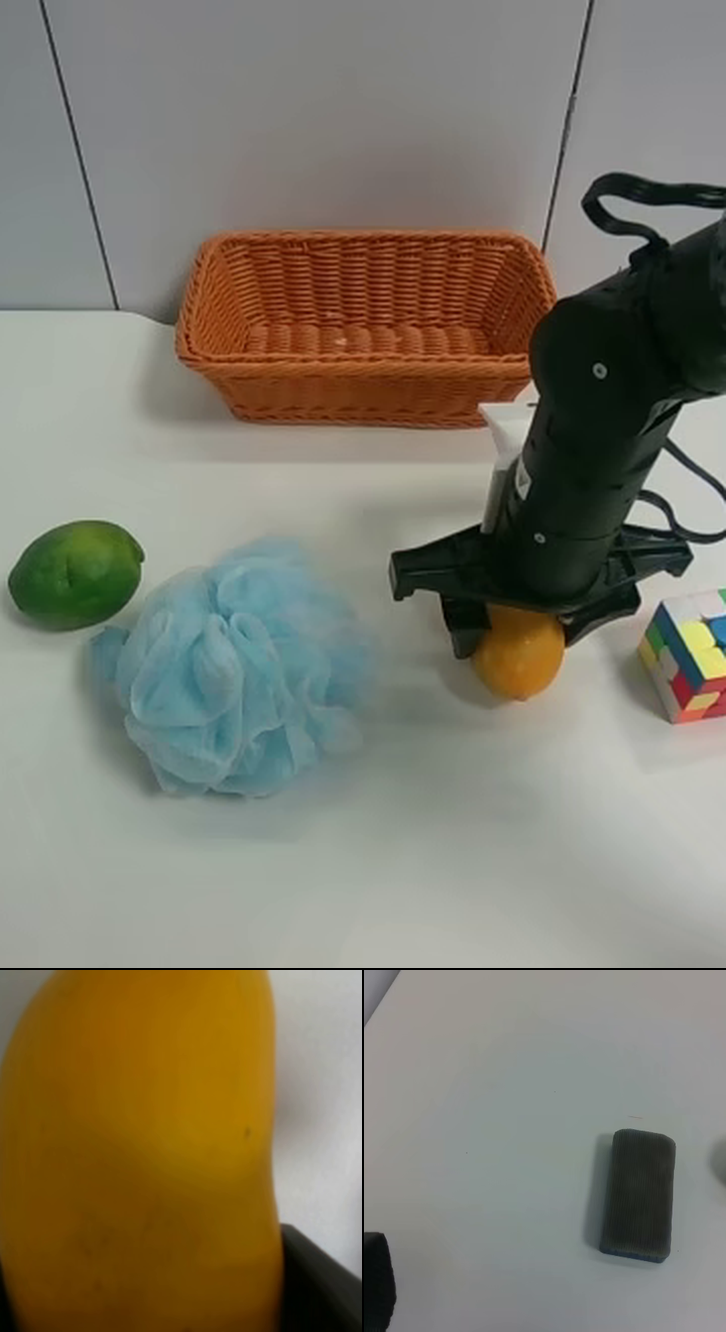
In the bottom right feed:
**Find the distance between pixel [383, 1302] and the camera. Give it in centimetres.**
Approximately 12.2 cm.

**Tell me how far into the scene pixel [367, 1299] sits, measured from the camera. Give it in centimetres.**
Approximately 10.9 cm.

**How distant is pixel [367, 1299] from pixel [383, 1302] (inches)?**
Approximately 0.6 in.

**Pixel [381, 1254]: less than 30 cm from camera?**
Yep.

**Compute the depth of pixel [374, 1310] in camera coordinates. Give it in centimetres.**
Approximately 11.3 cm.

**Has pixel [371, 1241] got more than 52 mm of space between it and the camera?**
Yep.

